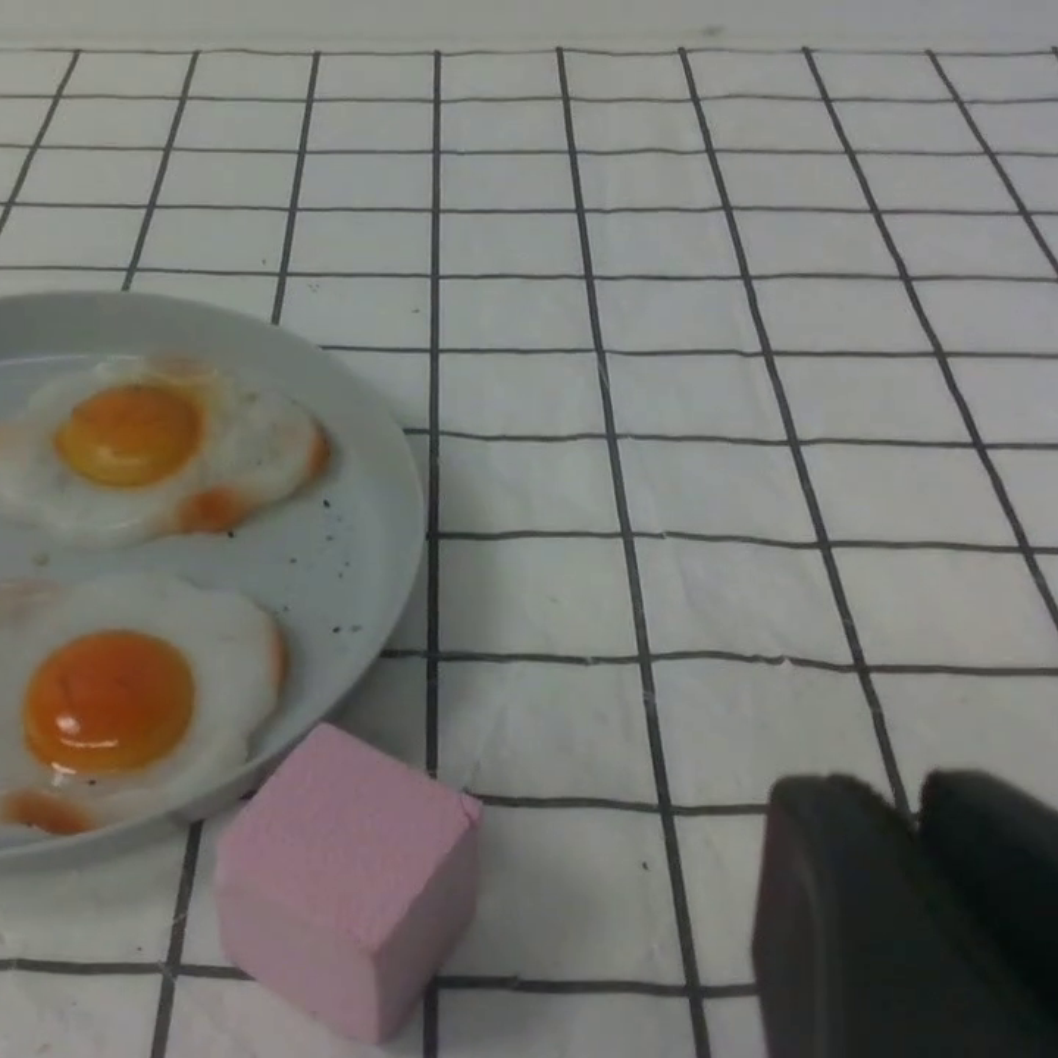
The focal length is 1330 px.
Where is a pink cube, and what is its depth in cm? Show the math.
Location: (346, 883)
Opposite edges: (276, 992), (414, 770)
Size in the image = sqrt((414 - 276)^2 + (992 - 770)^2) = 261 px
Real size: about 4.7 cm
Distance = focal length * real size / size in the image = 1330 * 4.7 / 261 = 24.0 cm
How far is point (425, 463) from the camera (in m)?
0.35
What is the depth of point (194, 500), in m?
0.33
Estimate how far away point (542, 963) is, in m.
0.25
